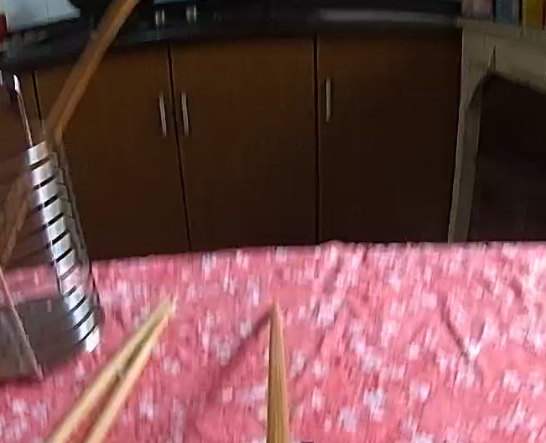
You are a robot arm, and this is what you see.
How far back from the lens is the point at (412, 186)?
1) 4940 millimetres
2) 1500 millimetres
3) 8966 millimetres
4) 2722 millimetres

2)

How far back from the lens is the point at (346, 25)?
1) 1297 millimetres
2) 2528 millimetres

1)

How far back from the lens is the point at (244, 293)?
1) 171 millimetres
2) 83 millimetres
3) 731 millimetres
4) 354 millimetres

4)

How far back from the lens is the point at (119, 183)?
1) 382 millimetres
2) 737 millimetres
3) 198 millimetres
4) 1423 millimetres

4)

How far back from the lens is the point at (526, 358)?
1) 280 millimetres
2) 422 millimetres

1)

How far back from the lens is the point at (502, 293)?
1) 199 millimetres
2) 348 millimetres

2)

